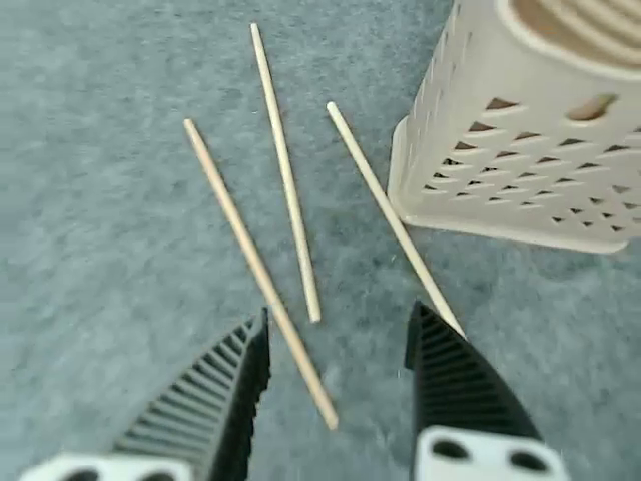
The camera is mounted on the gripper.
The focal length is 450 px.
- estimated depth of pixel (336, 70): 29 centimetres
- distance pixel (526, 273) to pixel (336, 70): 17 centimetres
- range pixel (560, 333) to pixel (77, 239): 27 centimetres
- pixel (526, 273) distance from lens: 26 centimetres
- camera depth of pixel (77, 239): 25 centimetres
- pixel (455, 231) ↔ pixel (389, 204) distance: 4 centimetres
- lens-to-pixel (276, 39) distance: 29 centimetres
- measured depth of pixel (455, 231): 26 centimetres
